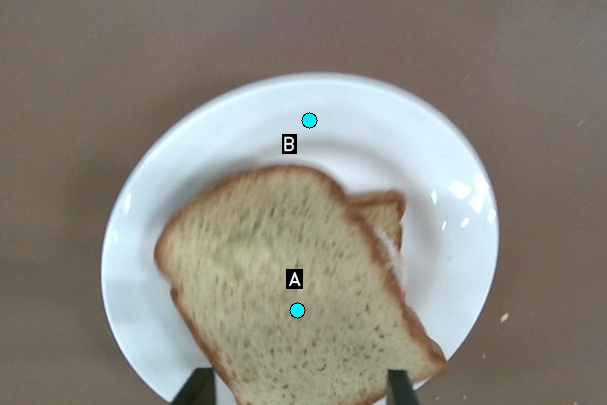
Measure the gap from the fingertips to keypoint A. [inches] 2.4 inches.
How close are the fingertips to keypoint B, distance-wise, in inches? 5.1 inches.
